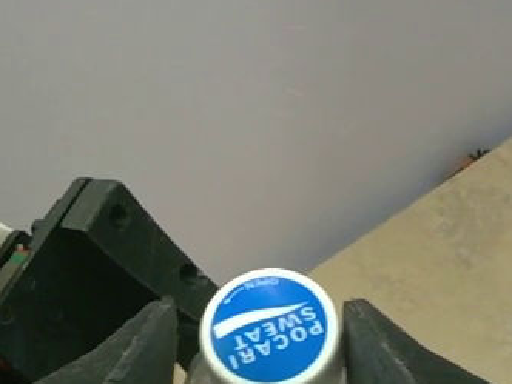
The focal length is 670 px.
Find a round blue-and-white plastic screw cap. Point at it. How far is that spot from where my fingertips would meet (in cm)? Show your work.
Where the fingertips would meet: at (258, 317), depth ~ 14.6 cm
Round blue-and-white plastic screw cap: at (269, 330), depth ~ 13.6 cm
Ahead = object depth - fingertip depth = 13.6 - 14.6 = -1.0 cm
Right of the fingertips ~ 0.2 cm
Down from the fingertips ~ 0.0 cm
Total distance = sqrt(ahead**2 + right**2 + down**2) = sqrt((-1.0)**2 + 0.2**2 + 0.0**2) = 1.0 cm
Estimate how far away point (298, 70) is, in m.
0.682
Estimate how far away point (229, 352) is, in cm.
13.5
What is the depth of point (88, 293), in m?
0.216
